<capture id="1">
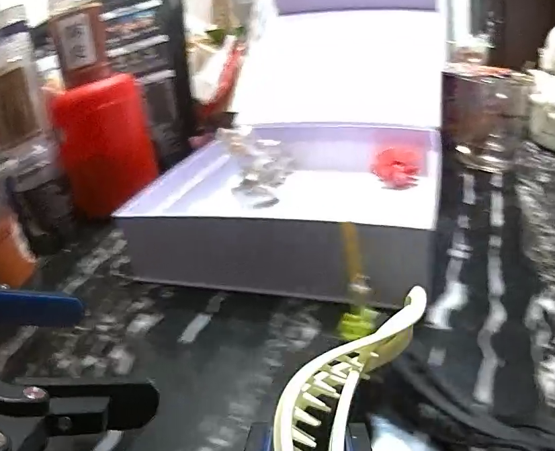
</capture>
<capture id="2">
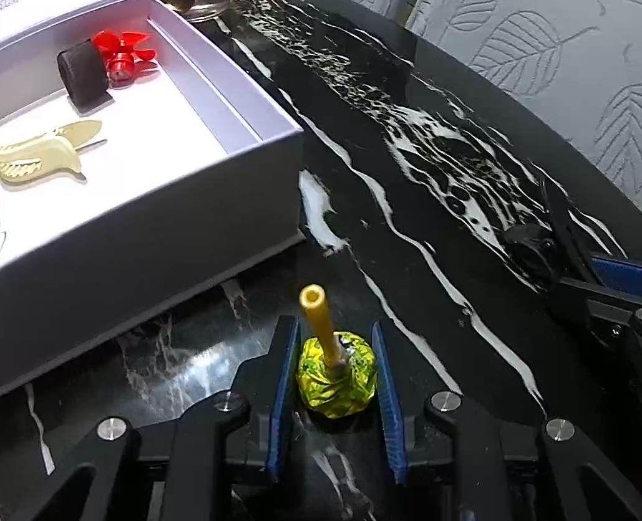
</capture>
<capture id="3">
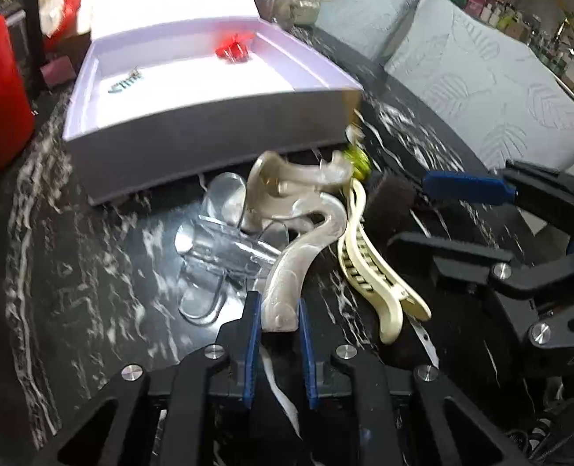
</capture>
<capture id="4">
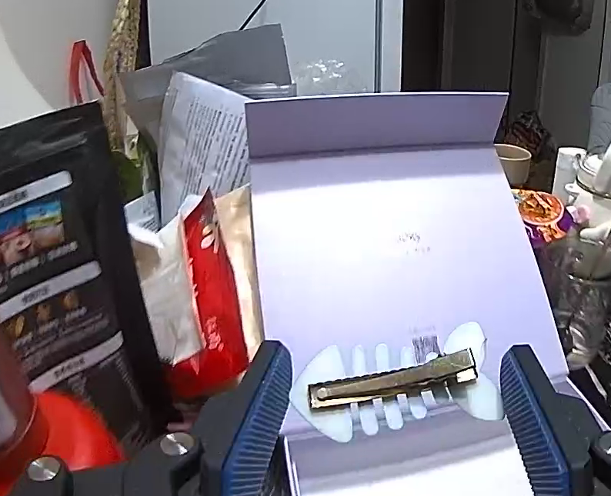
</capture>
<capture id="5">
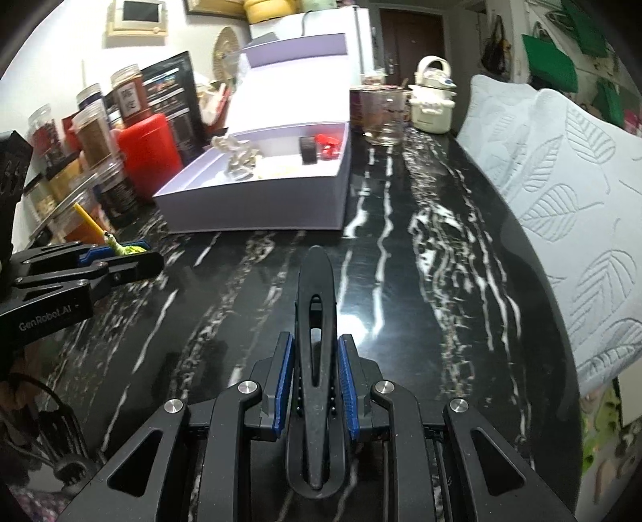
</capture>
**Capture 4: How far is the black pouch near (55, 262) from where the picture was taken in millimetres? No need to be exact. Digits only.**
246

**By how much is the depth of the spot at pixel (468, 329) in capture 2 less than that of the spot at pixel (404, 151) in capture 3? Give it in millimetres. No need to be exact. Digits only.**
106

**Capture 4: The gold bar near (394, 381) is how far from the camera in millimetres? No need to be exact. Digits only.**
115

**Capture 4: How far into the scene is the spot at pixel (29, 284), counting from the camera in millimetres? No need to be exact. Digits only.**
238

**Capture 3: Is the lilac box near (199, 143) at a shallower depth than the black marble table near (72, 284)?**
No

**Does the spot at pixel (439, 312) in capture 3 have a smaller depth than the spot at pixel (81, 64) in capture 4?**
Yes

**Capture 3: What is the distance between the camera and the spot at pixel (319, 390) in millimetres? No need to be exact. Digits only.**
68

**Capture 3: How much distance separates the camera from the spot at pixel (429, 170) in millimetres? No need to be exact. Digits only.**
247

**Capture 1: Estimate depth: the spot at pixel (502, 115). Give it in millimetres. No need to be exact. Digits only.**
417

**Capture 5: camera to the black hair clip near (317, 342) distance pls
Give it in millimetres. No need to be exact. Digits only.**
111

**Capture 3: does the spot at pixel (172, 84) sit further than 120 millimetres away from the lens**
Yes

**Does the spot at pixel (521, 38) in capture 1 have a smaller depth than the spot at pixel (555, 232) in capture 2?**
No

